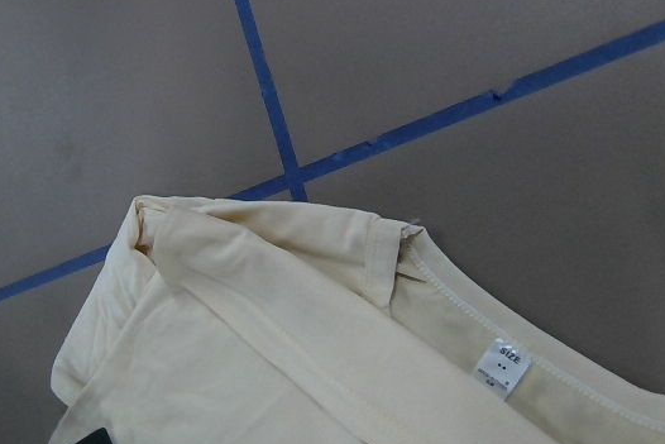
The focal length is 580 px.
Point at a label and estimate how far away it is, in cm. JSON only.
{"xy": [502, 366], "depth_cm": 29.6}
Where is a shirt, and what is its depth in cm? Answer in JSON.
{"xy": [268, 349], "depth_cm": 35.5}
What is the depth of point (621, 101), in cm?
28.3
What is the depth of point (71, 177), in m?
0.45
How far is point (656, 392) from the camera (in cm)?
26.7
